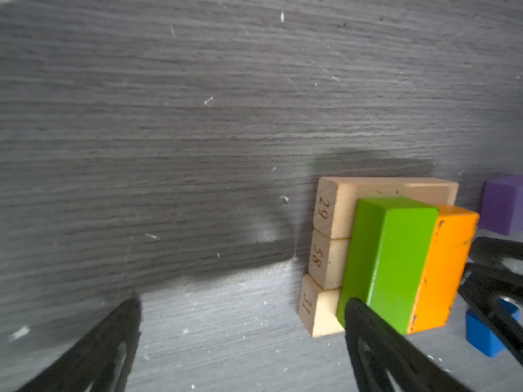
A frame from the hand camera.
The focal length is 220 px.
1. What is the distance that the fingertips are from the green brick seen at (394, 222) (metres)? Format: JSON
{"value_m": 0.07}
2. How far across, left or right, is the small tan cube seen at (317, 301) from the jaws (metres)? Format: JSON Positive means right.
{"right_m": 0.04}
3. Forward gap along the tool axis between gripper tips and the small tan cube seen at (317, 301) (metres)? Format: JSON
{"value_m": 0.01}
